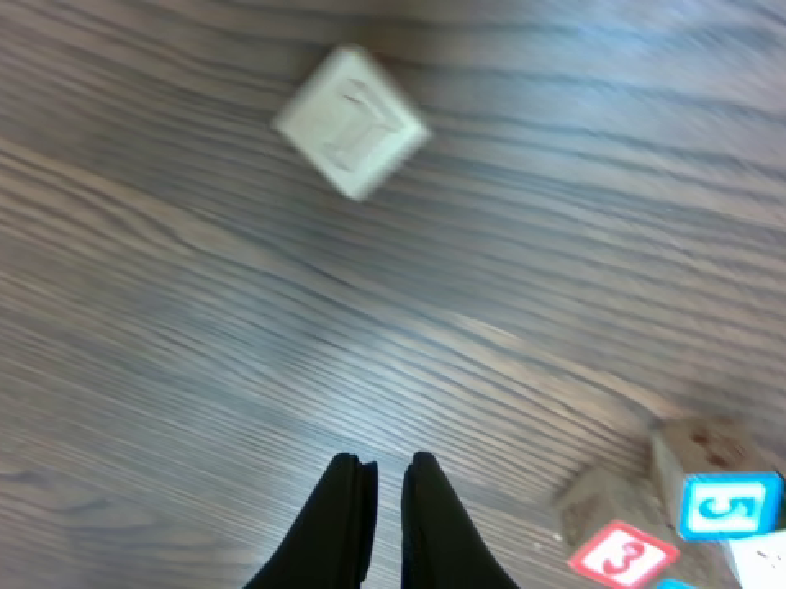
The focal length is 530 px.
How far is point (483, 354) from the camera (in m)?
0.204
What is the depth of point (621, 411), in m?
0.210
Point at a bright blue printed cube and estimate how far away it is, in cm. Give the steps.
Position in the image: (731, 501)
Edge pixels: (682, 507), (778, 507)
Apparent size = 778 - 682 = 96 px
Actual size: about 3.2 cm
Depth = focal length * actual size / apparent size = 530 * 3.2 / 96 = 17.7 cm
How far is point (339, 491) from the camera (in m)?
0.077
